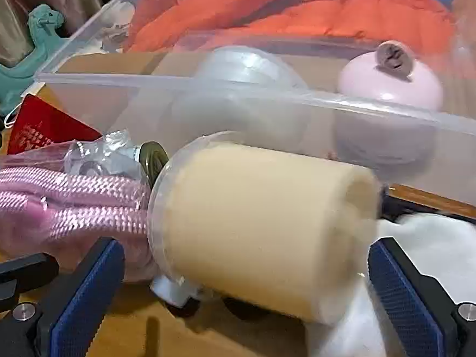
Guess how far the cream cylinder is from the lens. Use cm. Approx. 9.1 cm.
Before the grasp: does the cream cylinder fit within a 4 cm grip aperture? No.
